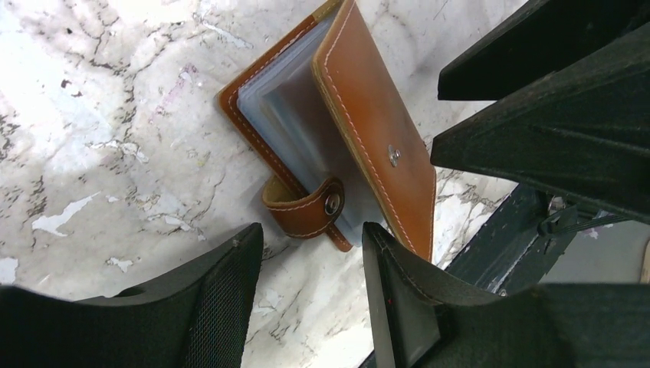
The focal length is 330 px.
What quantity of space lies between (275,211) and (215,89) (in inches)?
2.12

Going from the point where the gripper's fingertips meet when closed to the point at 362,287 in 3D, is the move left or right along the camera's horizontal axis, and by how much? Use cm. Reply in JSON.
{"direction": "right", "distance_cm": 2.7}

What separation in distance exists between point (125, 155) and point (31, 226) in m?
0.036

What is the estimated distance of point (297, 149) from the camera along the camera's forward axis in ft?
0.457

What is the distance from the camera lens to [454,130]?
121 mm

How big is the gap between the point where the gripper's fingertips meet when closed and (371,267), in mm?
37

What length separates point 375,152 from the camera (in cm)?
11.3

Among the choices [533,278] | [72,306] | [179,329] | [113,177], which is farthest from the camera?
[533,278]

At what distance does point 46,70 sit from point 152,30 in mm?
34

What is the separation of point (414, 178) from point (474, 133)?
0.036 meters

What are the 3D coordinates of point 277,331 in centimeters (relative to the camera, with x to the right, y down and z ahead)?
(-2.6, 7.4, 17.1)

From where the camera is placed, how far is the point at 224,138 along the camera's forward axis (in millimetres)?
135

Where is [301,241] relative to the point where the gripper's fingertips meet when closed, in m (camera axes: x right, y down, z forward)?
(-0.006, 0.008, 0.018)

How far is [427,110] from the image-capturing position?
0.197 meters

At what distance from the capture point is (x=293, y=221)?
14.0cm

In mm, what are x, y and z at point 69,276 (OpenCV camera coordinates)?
(-91, 31, 116)

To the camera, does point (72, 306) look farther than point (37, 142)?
No

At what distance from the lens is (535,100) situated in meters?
0.101

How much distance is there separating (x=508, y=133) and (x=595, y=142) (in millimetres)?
25

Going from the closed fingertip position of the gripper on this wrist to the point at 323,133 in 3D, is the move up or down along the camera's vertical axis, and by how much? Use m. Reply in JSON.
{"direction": "up", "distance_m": 0.042}

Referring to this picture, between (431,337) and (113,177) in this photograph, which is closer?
(431,337)

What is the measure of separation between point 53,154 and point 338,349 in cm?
17.0

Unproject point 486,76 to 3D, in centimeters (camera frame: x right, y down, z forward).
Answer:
(7.1, -5.1, 14.9)

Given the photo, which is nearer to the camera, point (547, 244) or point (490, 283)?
point (490, 283)

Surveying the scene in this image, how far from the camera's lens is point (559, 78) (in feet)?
0.318

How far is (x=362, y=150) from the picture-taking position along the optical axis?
106 millimetres

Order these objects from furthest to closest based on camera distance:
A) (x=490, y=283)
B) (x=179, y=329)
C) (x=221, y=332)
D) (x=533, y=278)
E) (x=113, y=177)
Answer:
(x=533, y=278) > (x=490, y=283) > (x=113, y=177) > (x=221, y=332) > (x=179, y=329)
